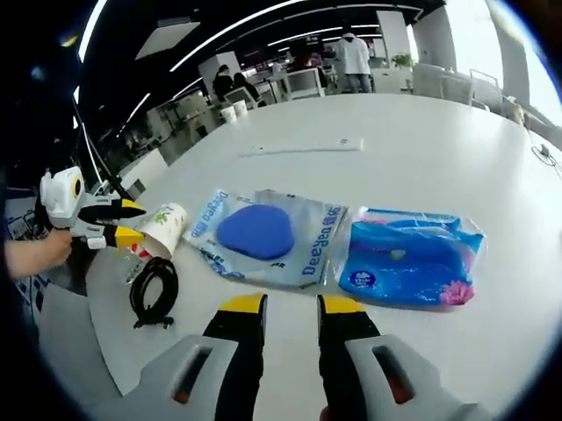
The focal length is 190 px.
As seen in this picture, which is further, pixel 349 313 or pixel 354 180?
pixel 354 180

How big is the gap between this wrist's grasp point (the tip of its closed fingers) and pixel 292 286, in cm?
4.4

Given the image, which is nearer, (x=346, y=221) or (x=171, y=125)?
(x=346, y=221)

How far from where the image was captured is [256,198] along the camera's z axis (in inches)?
10.48

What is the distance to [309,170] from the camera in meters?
0.30

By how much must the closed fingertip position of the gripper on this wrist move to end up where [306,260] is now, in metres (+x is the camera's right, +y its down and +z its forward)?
(0.005, -0.011, 0.044)

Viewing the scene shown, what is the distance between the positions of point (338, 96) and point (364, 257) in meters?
0.79

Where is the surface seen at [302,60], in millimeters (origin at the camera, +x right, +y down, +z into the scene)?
(157, -1907, 1727)

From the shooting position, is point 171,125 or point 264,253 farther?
point 171,125

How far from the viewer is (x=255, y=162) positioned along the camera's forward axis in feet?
1.27

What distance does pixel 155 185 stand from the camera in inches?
21.45

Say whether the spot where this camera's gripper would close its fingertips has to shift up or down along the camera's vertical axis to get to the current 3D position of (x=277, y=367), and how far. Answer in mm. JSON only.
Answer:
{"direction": "down", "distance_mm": 73}

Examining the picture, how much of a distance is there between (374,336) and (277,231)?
0.16 meters

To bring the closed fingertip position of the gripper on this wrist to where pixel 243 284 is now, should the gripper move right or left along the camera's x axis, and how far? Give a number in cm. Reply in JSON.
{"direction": "left", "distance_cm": 6.1}

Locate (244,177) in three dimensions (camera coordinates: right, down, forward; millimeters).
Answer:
(-89, -71, 351)

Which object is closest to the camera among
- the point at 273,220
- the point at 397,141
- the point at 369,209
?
the point at 369,209

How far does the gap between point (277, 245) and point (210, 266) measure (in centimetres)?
9.5

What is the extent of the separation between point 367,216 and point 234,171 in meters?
0.30

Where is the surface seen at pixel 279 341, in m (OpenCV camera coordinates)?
(-0.009, 0.111, 0.133)

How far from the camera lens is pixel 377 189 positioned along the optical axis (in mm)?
231

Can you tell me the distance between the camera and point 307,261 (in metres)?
0.17

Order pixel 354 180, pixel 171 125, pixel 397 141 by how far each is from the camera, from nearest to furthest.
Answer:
pixel 354 180
pixel 397 141
pixel 171 125

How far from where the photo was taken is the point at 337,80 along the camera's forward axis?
2197 millimetres

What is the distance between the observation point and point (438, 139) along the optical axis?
0.28 metres

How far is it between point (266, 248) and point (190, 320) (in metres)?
0.13

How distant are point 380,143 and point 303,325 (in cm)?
33.7

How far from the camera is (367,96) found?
2.050 feet
